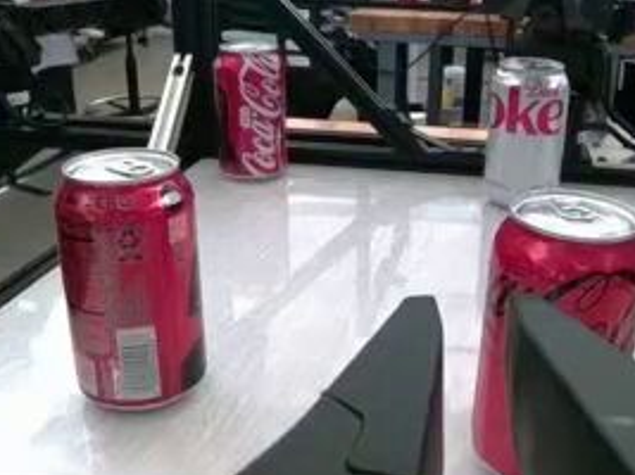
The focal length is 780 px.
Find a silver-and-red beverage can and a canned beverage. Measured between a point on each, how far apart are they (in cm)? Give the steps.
Silver-and-red beverage can: at (129, 245), depth: about 35.5 cm
Canned beverage: at (529, 84), depth: about 62.7 cm
Offset across the image: about 26.1 cm
Depth offset = 62.7 - 35.5 = 27.2 cm
Distance = sqrt(offset across the image^2 + depth offset^2) = sqrt(26.1^2 + 27.2^2) = 37.7 cm
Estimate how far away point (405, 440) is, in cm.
6.7
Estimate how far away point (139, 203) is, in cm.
35.3
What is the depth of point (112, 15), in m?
0.805
